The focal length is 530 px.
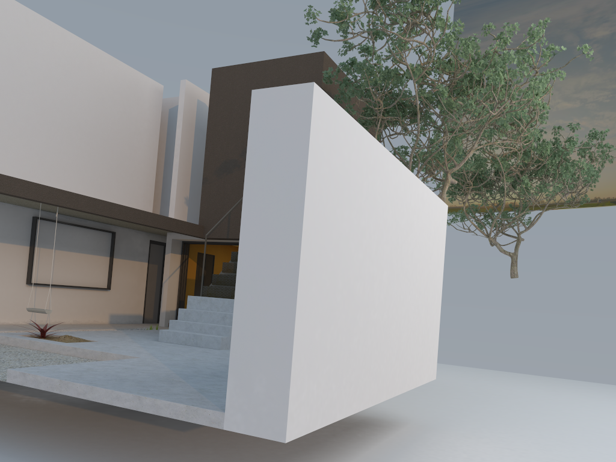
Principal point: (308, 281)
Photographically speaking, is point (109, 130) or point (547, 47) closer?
point (547, 47)

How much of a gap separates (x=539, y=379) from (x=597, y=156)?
19.8 ft

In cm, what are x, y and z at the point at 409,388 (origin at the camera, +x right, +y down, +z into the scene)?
(115, 121, 601)

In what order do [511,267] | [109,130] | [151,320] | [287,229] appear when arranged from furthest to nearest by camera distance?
1. [511,267]
2. [151,320]
3. [109,130]
4. [287,229]

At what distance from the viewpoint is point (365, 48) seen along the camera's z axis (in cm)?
926

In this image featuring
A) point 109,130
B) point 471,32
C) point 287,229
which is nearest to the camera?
point 287,229

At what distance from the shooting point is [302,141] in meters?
3.50

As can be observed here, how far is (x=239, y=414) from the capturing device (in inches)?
141

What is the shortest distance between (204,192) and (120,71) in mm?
3273

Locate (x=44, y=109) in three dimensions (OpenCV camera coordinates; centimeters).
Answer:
(-502, -328, 1013)

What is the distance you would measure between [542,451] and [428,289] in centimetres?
233

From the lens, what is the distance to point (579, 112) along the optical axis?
18698mm

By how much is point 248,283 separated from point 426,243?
10.8ft

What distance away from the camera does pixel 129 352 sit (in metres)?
6.54

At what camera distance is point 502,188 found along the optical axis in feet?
49.2

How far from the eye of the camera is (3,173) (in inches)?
373

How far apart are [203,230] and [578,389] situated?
927cm

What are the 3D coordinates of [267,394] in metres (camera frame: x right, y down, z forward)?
(-0.26, 0.74, 3.49)

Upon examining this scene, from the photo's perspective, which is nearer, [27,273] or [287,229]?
[287,229]

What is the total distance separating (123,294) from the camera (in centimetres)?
1216

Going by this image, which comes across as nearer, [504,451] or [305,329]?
[305,329]

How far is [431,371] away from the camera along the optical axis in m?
6.89

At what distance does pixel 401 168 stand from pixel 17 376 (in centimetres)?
402
